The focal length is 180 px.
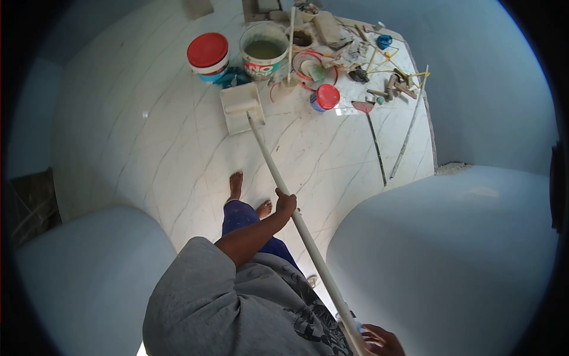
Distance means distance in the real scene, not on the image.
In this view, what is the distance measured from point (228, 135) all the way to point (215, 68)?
1.656 ft

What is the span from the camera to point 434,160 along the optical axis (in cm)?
171.5

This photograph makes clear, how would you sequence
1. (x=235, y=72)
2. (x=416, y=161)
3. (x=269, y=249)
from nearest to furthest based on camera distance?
(x=269, y=249) < (x=235, y=72) < (x=416, y=161)

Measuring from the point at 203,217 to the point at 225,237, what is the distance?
103.2 centimetres

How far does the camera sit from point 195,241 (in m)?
0.302

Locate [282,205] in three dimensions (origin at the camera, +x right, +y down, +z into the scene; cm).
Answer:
(-0.7, 6.4, 58.9)

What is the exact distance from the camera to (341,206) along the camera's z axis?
4.942ft

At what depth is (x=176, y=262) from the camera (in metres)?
0.223

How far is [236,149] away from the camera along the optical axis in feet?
4.246

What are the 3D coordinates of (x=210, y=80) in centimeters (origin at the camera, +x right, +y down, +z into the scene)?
(-55.7, -78.0, 112.0)

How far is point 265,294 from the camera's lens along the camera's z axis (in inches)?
12.44

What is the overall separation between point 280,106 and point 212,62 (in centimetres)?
61.1

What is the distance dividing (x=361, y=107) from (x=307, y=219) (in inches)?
43.05

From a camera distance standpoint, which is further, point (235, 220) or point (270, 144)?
point (270, 144)

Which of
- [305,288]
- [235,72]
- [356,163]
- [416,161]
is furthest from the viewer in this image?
[416,161]

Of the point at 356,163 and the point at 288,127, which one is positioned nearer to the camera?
the point at 288,127

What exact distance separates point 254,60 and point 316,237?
1.428m

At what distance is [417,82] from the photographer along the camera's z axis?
4.907 feet

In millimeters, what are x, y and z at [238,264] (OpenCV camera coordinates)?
(-113, 192, 410)

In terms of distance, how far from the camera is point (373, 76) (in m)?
1.391

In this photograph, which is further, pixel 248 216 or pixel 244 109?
pixel 244 109

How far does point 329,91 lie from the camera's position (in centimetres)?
116.0

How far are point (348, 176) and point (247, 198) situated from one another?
845 millimetres
